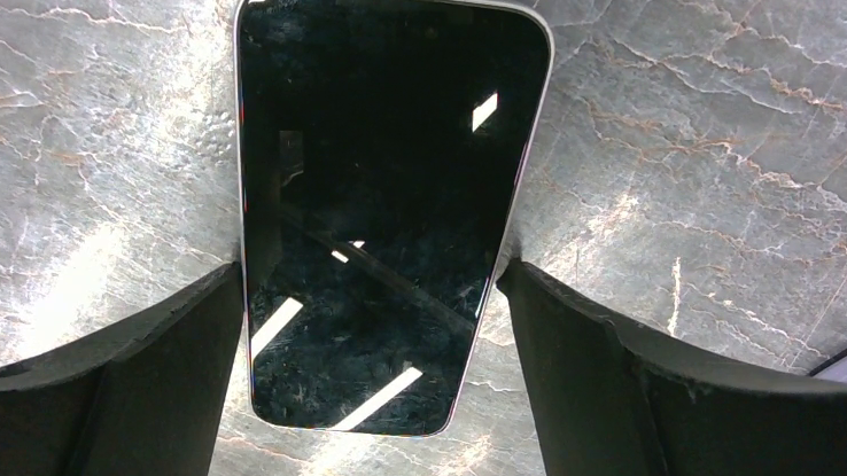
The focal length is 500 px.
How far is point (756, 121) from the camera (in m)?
0.128
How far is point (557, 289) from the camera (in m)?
0.117
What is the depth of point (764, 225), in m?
0.143
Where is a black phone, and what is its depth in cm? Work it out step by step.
Location: (382, 199)
Edge pixels: (240, 192), (509, 226)
Apparent span = √((509 - 240)² + (226 - 192)²) = 271 px
True span ≈ 7.4 cm
Depth = focal length × true span / apparent span = 500 × 7.4 / 271 = 13.7 cm
